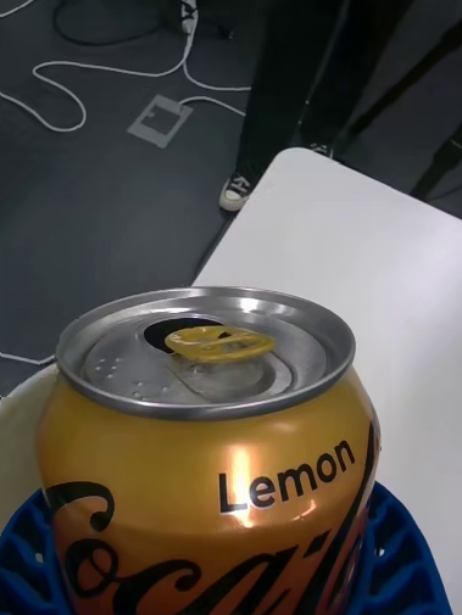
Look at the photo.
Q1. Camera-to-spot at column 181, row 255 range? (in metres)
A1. 1.47

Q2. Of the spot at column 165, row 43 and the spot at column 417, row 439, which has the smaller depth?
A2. spot at column 417, row 439

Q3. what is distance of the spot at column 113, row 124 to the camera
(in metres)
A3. 1.69

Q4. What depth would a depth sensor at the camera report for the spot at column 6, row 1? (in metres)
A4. 1.94

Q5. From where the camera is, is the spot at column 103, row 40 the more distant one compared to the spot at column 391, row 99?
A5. yes

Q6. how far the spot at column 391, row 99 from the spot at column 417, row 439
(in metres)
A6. 1.26

